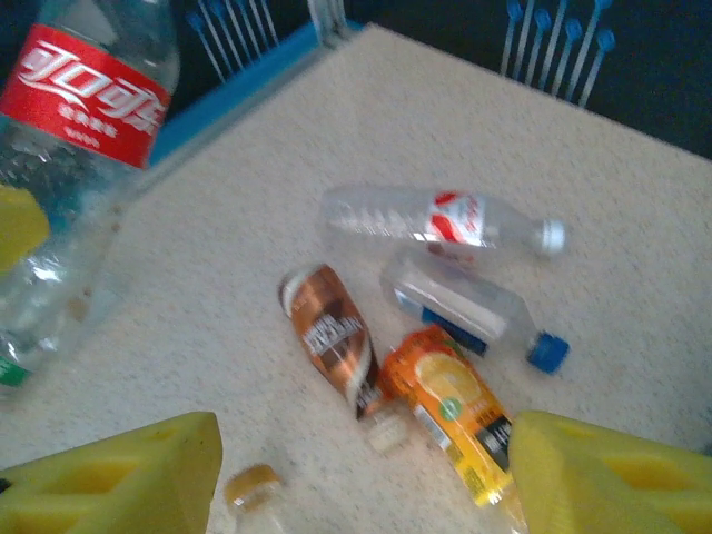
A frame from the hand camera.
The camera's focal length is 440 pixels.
Which is farther away in this picture, the orange bottle at (451,406) or the white-capped bottle at (434,219)? Answer: The white-capped bottle.
Distance of pixel (149,480) from camera < 20 cm? Yes or no? Answer: Yes.
Give the 3D distance separating the white-capped bottle at (434,219) and the orange bottle at (451,406). Answer: Approx. 16.5 cm.
In this picture, how far from the camera is the brown bottle at (330,334)? Answer: Approx. 35.4 cm.
Range to the blue-capped bottle at (467,306)? Answer: Approx. 35.9 cm.
